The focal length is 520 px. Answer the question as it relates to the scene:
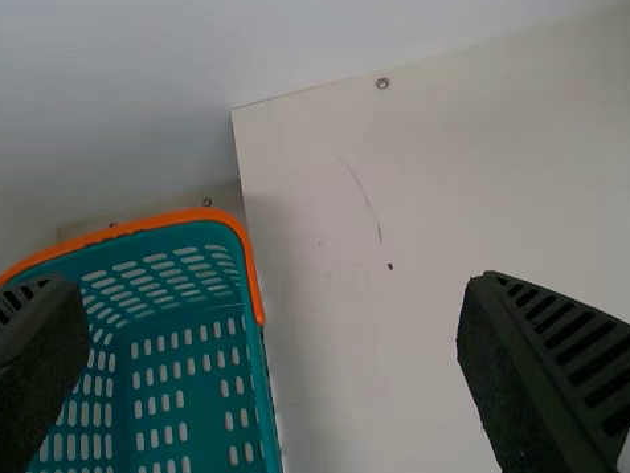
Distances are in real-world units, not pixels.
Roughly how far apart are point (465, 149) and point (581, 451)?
1.549 ft

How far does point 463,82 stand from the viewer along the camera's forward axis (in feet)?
1.781

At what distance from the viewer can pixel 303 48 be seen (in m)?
0.521

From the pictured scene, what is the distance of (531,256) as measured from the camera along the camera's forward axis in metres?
0.459

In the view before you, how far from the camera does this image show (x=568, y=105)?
1.681ft

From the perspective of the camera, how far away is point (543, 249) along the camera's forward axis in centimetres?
46.0

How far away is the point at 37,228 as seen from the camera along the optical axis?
69.4cm

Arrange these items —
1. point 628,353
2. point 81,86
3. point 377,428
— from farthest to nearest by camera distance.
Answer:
point 81,86, point 377,428, point 628,353

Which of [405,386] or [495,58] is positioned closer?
[405,386]

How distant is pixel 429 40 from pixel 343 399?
37.2 cm

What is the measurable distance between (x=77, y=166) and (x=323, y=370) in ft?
1.301

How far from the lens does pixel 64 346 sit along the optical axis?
0.104 meters

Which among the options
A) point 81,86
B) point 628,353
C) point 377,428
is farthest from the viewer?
point 81,86

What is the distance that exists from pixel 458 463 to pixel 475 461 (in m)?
0.013

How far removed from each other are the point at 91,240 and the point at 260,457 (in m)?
0.291

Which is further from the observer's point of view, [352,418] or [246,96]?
[246,96]

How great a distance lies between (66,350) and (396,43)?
50.7cm

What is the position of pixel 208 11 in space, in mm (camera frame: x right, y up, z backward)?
(-96, 202, -462)

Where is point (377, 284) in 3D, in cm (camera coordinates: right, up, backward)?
(5.8, -4.4, -47.4)

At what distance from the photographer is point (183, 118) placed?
581 mm

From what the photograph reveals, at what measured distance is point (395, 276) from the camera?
47.4 cm

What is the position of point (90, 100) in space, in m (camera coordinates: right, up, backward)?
(-0.233, 0.141, -0.532)

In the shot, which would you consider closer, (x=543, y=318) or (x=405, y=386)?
(x=543, y=318)
